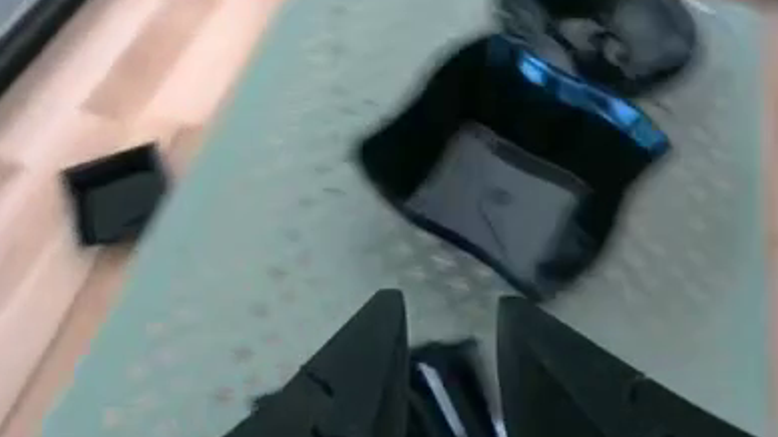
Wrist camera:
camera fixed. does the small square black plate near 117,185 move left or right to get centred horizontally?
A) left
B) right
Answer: B
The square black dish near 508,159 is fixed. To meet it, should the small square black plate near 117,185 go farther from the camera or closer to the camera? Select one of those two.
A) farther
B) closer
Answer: B
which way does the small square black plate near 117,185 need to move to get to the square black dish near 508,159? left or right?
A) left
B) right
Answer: B
